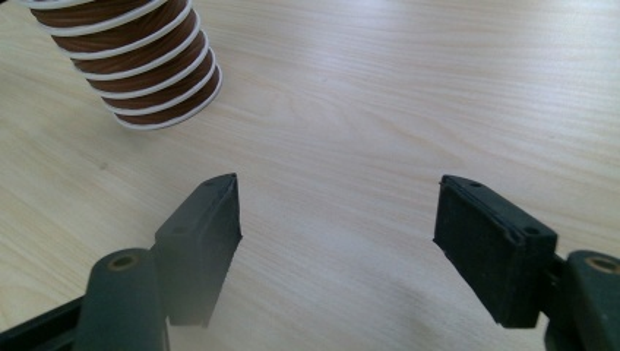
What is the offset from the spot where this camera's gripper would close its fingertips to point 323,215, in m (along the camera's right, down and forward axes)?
(-0.001, 0.012, 0.050)

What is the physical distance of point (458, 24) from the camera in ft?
0.816

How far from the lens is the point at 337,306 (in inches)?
5.32

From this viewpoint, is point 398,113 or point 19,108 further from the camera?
point 19,108

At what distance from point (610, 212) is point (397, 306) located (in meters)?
0.107

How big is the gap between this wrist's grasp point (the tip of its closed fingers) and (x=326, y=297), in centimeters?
5.1

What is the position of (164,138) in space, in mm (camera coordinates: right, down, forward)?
(-98, -26, 215)

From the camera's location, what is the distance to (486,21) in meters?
0.246

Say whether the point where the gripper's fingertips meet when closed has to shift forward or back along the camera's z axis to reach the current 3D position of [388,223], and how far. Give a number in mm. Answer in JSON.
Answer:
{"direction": "forward", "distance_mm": 43}

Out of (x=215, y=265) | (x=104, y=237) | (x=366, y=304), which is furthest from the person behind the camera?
(x=104, y=237)

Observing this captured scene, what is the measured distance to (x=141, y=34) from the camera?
17.7 centimetres

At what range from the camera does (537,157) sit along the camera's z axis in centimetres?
16.5

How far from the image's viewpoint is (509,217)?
7.3 cm

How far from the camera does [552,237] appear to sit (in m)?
0.066

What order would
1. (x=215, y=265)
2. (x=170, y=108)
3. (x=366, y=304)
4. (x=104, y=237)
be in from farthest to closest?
1. (x=170, y=108)
2. (x=104, y=237)
3. (x=366, y=304)
4. (x=215, y=265)

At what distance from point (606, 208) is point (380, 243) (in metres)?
0.103

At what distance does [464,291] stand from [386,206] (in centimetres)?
5.0

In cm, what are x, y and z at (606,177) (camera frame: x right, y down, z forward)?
(14.4, 0.1, 15.3)

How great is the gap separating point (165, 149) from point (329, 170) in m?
0.110

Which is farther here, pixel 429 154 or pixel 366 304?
pixel 429 154

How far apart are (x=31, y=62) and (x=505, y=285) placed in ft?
1.369

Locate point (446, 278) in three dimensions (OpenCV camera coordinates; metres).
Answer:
(0.059, 0.044, 0.135)

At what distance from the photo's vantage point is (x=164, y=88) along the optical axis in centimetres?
20.4

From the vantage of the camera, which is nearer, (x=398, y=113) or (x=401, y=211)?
(x=401, y=211)

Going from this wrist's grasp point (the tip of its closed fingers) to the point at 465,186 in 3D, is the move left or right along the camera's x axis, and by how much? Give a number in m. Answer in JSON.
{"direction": "right", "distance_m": 0.035}

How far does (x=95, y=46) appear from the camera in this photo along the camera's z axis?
0.570ft

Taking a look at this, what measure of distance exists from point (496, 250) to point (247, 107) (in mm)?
184
